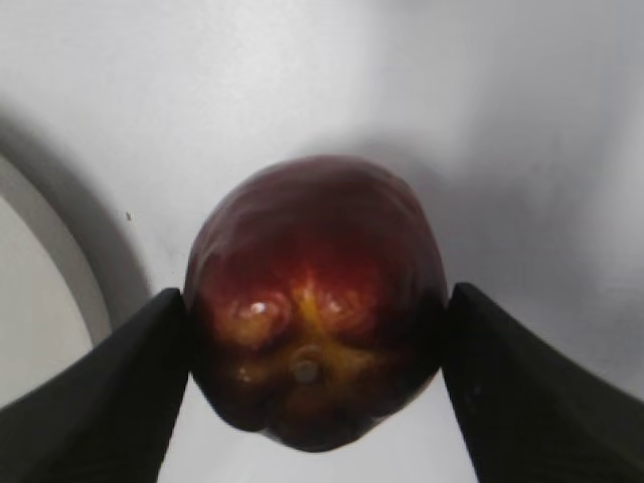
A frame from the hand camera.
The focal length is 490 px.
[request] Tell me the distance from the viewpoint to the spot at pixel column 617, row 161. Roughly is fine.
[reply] 18 centimeters
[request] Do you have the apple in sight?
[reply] Yep
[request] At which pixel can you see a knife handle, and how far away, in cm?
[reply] Not visible
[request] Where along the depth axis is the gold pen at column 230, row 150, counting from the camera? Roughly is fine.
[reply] Not found
